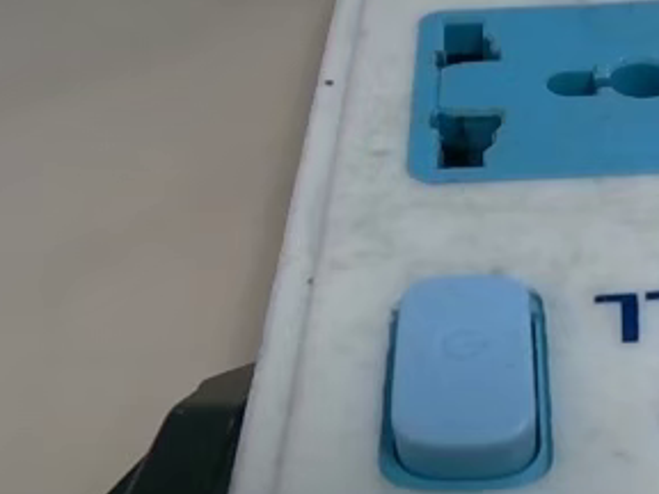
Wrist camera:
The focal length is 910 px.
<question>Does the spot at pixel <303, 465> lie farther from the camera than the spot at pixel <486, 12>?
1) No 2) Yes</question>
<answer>1)</answer>
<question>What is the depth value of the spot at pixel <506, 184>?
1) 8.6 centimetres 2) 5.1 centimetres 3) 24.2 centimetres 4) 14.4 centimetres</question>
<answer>1)</answer>
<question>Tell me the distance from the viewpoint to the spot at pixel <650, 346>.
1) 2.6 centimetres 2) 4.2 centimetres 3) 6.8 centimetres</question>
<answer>3)</answer>
